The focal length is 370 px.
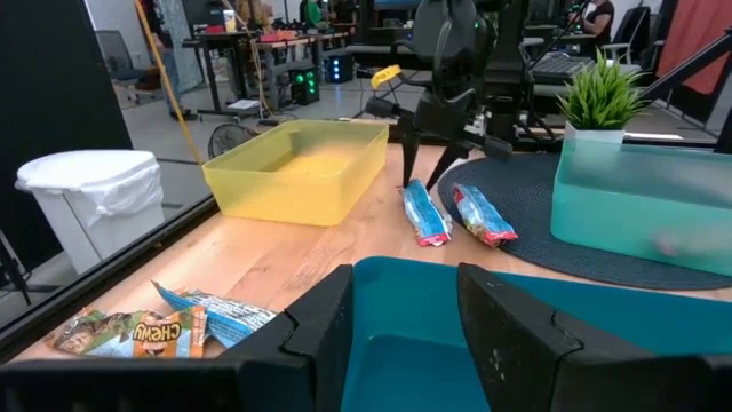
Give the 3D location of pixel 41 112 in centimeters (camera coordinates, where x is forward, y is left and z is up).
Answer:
(180.0, 160.9, 47.7)

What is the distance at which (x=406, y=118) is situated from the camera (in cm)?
44.9

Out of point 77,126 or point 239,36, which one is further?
point 239,36

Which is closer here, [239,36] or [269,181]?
[269,181]

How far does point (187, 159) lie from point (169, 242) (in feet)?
10.12

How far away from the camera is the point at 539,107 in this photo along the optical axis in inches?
36.45

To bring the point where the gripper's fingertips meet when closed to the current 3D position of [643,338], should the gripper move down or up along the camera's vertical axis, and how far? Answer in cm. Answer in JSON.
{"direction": "down", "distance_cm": 6.9}

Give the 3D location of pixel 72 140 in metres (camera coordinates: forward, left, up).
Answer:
(1.949, 1.578, 0.370)

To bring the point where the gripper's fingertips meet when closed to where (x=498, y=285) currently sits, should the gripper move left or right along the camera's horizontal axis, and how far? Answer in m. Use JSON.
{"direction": "right", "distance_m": 0.020}

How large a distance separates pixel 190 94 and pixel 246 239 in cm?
458.0

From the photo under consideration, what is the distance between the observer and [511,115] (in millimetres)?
679

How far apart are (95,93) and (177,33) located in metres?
1.82

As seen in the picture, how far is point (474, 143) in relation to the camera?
17.03 inches

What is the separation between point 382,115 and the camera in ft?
1.49

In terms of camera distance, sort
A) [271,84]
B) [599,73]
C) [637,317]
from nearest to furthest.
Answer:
[637,317], [599,73], [271,84]

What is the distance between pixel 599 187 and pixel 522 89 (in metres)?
0.22

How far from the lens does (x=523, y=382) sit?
6.9 cm

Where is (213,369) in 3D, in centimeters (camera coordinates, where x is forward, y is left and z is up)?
(3.5, 1.5, -1.5)

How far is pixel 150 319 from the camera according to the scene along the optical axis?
279 millimetres

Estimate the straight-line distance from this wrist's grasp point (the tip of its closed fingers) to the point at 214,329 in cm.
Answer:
23.4

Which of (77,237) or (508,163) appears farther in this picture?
(77,237)

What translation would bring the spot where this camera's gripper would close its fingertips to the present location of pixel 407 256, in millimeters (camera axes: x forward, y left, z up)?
(285, -31, -31)

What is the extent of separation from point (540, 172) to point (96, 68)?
2452mm

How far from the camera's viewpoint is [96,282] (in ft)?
1.16

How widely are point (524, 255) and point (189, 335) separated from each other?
12.70 inches

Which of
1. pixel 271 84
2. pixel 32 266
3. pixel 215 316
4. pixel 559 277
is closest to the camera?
pixel 215 316

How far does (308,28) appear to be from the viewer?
442.1 centimetres
